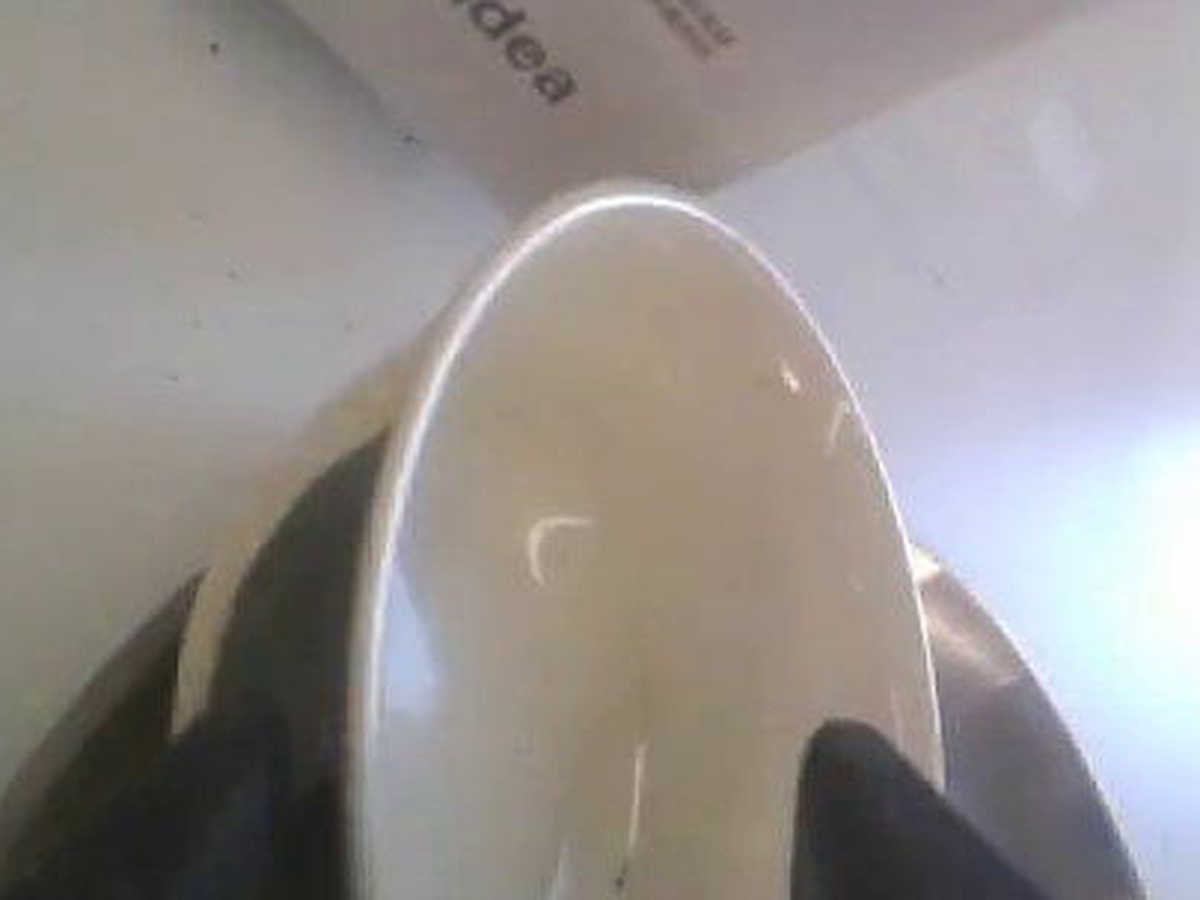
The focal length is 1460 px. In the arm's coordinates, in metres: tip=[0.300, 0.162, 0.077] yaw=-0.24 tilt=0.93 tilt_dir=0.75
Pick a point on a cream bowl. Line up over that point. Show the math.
Cream bowl: pixel (619, 678)
Where the gripper would land: (158, 882)
Gap right in the image ≈ 0.059 m
Gap up in the image ≈ 0.030 m
Image right, in the arm's axes = (cos(yaw), sin(yaw)) = (cos(-0.24), sin(-0.24)) = (0.971, -0.238)
Image up, in the arm's axes = (-sin(yaw), cos(yaw)) = (0.238, 0.971)
Move = gap right * image right + gap up * image up = 0.059 * (0.971, -0.238) + 0.030 * (0.238, 0.971) = (0.064, 0.015) m
New position = tip + move = (0.300, 0.162) + (0.064, 0.015) = (0.364, 0.177) m
Length of the move = sqrt(0.064^2 + 0.015^2) = 0.066 m
Lined up to begin with (within 0.02 m)? 0.066 >= 0.02, so no
